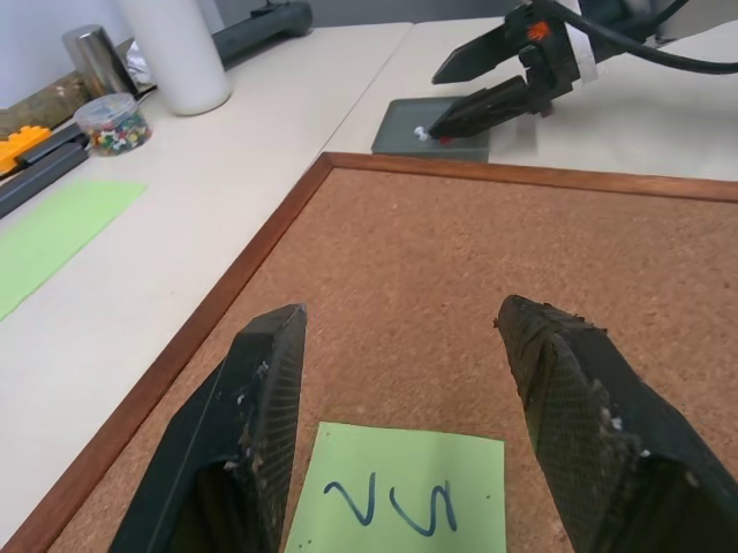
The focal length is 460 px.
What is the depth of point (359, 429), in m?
0.190
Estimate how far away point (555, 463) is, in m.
0.077
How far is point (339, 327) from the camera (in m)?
0.230
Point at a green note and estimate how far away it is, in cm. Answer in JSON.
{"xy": [399, 502], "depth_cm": 16.7}
